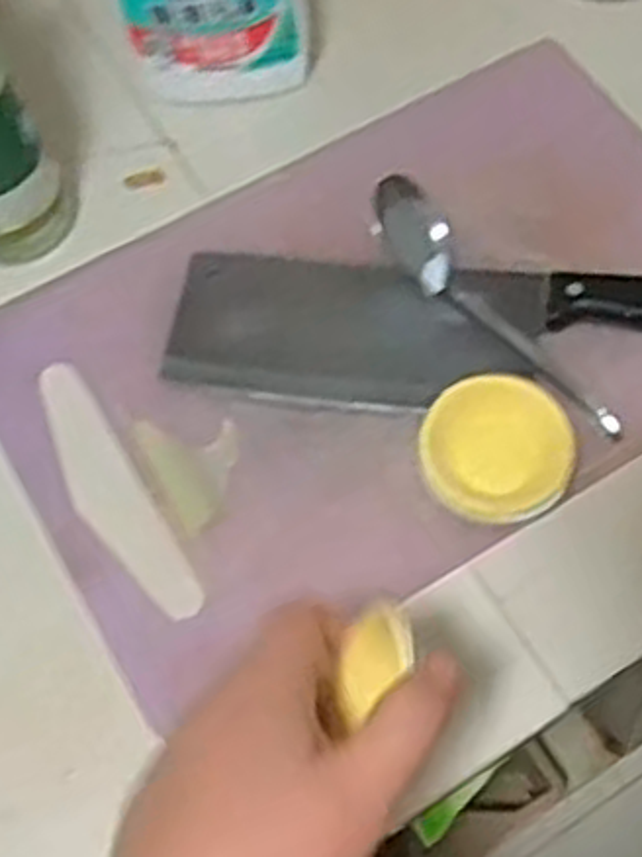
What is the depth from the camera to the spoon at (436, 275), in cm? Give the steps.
Opposite edges: (388, 175), (611, 438)
True span across the line of sight ≈ 16.5 cm
Span in the image = √((611 − 388)² + (438 − 175)²) = 345 px
Focal length ≈ 1220 px
Depth = focal length × true span / span in the image = 1220 × 16.5 / 345 = 58.3 cm
